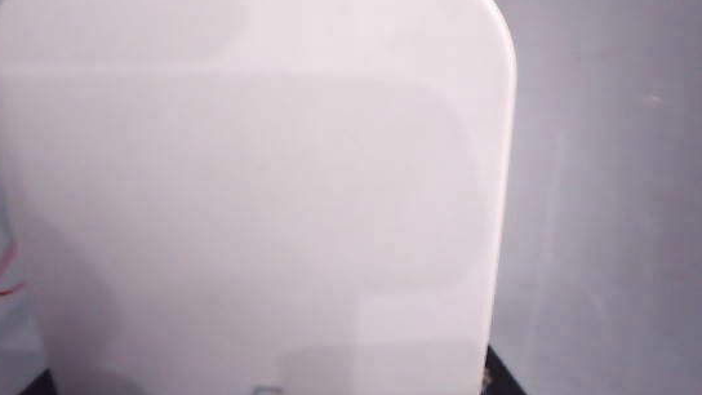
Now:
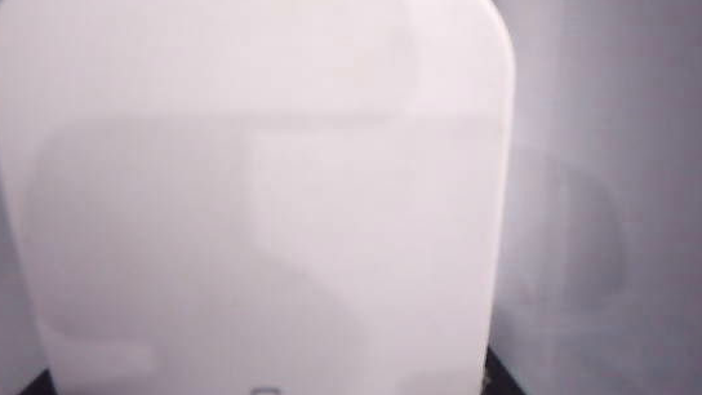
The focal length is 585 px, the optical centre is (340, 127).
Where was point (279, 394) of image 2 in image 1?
moved
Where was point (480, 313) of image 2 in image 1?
moved
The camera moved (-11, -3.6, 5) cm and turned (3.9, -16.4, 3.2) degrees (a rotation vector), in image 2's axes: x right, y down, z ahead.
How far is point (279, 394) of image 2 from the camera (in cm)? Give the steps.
Same point in image 1: it moved, so can't triangulate
Depth by eye: about 8.7 cm
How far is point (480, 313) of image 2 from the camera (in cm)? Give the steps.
Same point in image 1: it moved, so can't triangulate
Depth by eye: about 8.3 cm
